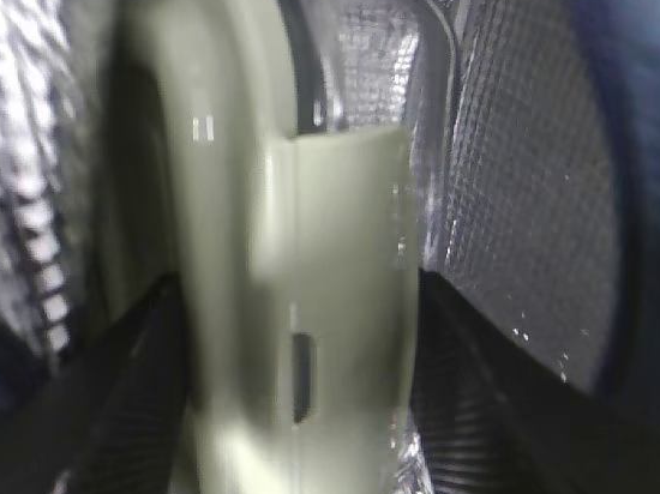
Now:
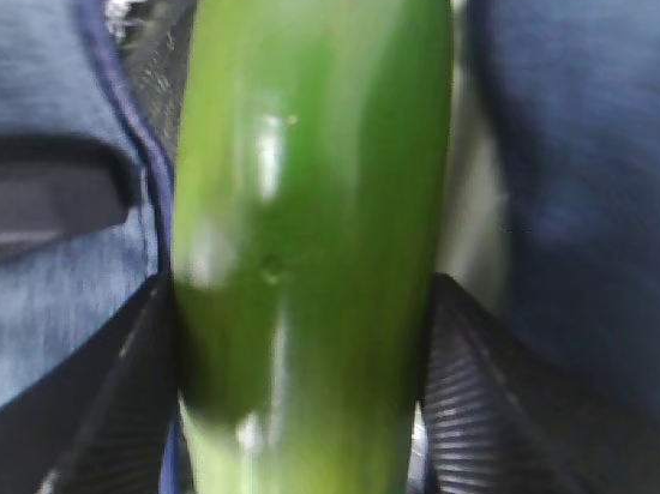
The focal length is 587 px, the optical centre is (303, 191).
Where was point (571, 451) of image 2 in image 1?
on the gripper
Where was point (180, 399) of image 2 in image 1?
on the gripper
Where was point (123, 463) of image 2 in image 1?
on the gripper
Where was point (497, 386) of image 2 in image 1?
on the gripper
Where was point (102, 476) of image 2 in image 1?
on the gripper
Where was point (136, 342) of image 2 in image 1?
on the gripper
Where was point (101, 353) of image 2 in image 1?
on the gripper
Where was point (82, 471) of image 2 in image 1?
on the gripper
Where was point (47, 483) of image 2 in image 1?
on the gripper
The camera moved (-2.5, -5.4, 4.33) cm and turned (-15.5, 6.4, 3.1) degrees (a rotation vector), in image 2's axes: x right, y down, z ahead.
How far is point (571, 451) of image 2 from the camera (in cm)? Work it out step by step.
Match in image 1: it moves with the camera, so can't triangulate
Depth ~ 6.4 cm
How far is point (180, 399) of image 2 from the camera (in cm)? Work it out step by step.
Match in image 1: it moves with the camera, so can't triangulate
Depth ~ 11.3 cm
